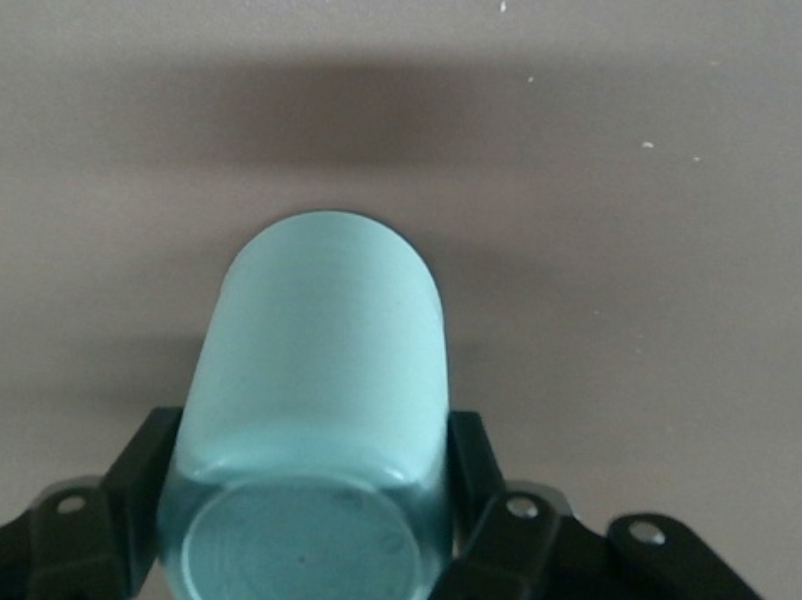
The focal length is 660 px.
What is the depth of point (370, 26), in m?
0.168
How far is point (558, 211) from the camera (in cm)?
18.3
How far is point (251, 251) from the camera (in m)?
0.178
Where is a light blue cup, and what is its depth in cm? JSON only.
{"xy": [304, 499], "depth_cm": 11.6}
